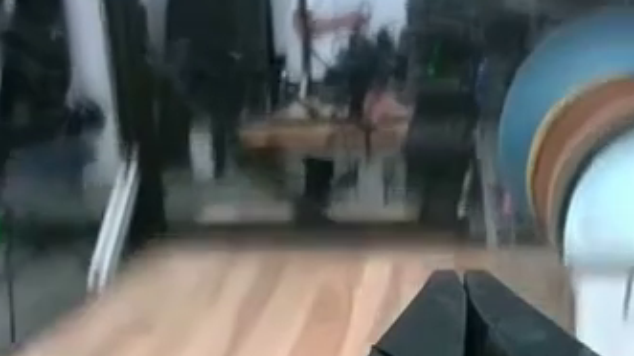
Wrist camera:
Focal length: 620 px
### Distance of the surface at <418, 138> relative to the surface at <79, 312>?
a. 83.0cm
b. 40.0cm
b

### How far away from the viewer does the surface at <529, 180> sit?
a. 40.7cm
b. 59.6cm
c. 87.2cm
b

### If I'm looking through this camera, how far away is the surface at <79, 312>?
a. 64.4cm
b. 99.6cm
a

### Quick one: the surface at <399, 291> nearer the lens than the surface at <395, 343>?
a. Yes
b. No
b

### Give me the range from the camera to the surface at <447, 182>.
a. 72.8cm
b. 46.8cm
a

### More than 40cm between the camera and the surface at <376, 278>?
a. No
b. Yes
b

